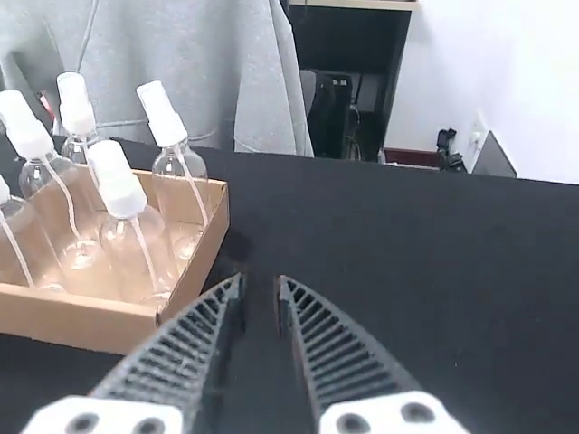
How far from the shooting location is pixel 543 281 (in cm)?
32.8

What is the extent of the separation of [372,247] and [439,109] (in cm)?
103.9

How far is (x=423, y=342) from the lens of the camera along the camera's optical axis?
0.28 meters

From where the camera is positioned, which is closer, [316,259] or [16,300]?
[16,300]

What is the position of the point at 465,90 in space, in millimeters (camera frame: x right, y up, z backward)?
(481, 324, -1094)

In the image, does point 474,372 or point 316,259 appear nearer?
point 474,372

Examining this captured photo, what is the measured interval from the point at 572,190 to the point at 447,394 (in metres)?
0.29

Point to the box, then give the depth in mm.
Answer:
(99, 315), 259 mm

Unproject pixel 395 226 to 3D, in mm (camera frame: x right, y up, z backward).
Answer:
(103, -13, -379)

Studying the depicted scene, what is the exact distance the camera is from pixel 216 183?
1.163 ft

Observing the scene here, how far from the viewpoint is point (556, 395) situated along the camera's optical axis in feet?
0.84

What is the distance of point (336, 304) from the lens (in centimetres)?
30.9

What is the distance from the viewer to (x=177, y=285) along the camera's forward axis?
27.4cm

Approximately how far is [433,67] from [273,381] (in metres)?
1.18

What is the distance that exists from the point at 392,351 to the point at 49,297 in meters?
0.23

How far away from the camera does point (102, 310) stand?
255 millimetres

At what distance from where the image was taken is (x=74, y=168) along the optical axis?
32.5cm

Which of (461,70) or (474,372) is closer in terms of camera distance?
(474,372)
